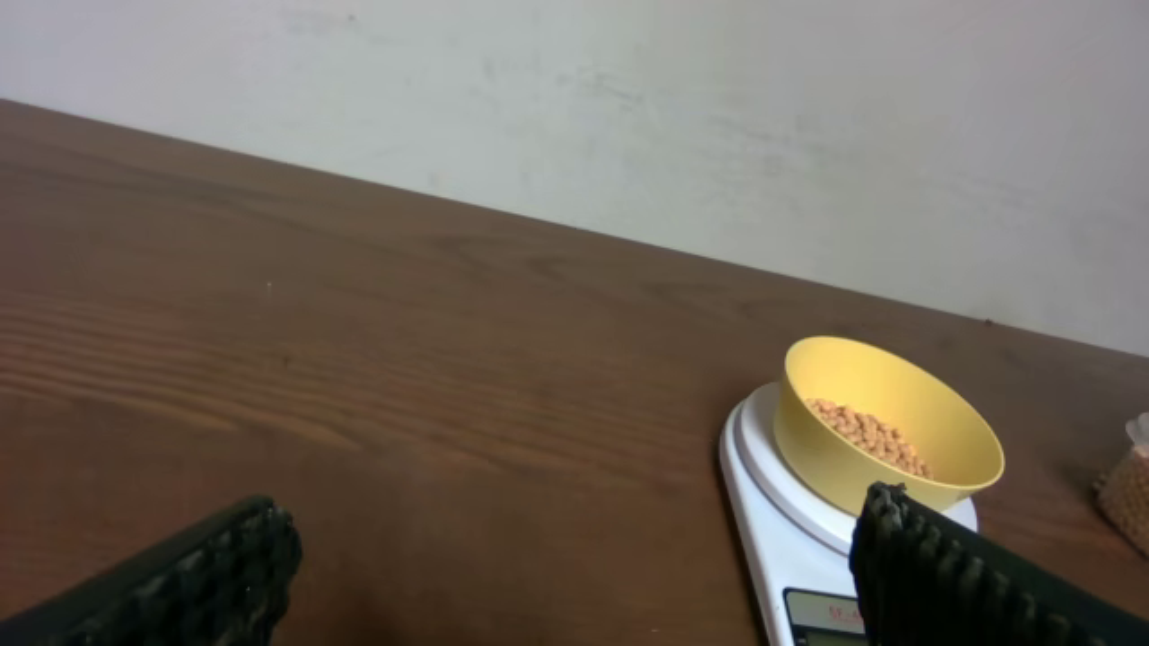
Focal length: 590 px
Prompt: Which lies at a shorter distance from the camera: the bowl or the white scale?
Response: The white scale.

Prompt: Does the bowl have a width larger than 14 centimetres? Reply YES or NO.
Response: NO.

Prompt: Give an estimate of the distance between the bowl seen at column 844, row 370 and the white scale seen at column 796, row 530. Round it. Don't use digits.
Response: Twelve centimetres.

